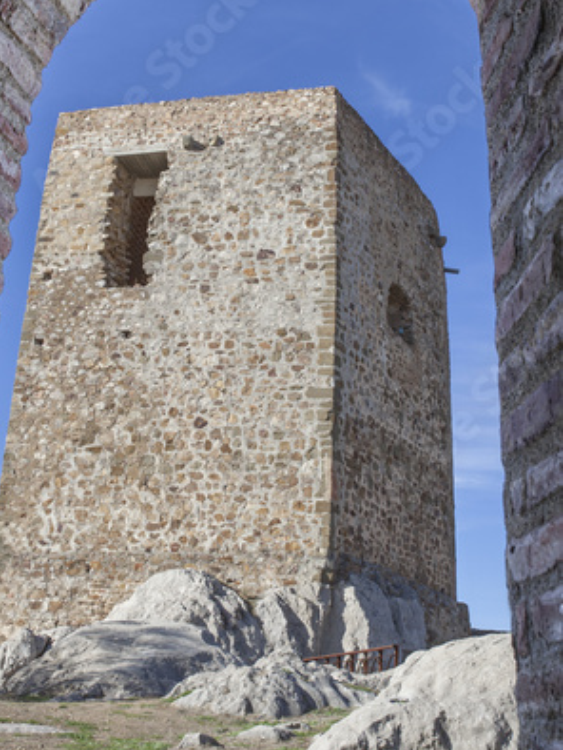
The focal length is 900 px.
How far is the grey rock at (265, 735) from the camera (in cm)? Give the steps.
Endpoints: (237, 734), (293, 734)
Actual size ~ 35.5 cm
Apparent size = 293 - 237 = 56 px
Distance = focal length * actual size / apparent size = 900 * 35.5 / 56 = 570.5 cm
